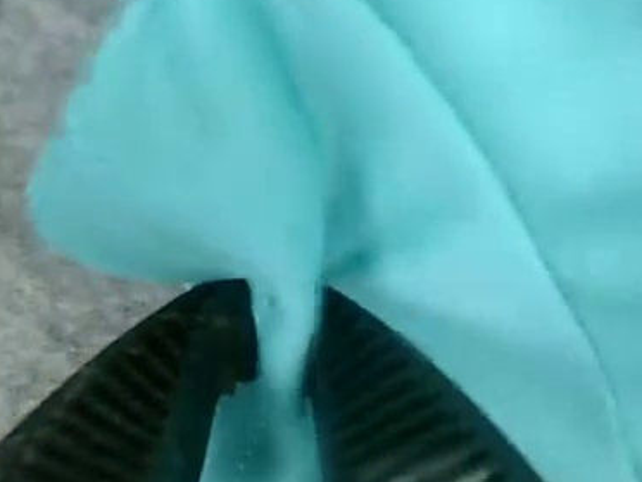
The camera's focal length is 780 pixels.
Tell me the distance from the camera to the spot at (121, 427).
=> 97 millimeters
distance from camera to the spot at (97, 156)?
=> 109 millimeters
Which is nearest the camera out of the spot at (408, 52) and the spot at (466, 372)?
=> the spot at (408, 52)
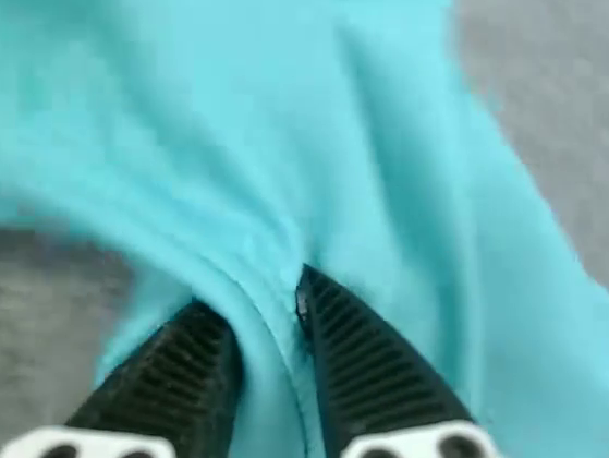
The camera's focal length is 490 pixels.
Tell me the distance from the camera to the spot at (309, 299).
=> 120 millimeters
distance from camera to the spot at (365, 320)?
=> 109 millimeters
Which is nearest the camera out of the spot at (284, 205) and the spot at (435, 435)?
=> the spot at (435, 435)
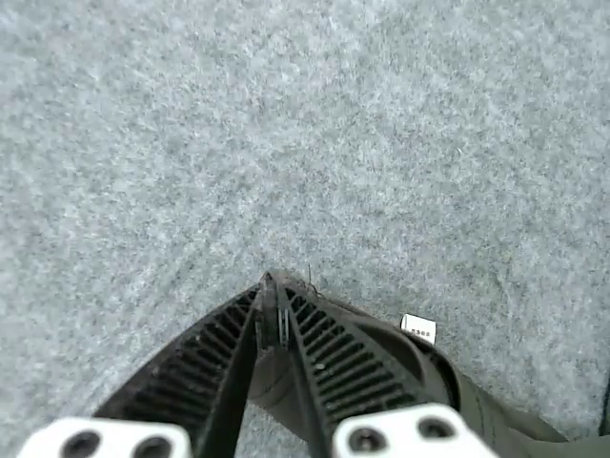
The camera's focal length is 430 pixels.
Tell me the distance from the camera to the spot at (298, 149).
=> 178 millimeters
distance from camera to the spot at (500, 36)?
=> 200 millimeters
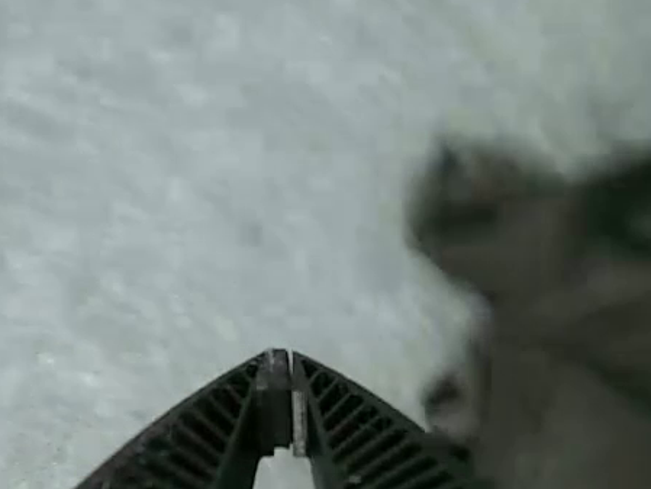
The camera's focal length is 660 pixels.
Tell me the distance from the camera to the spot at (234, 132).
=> 179 millimeters
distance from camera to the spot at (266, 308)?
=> 192 millimeters
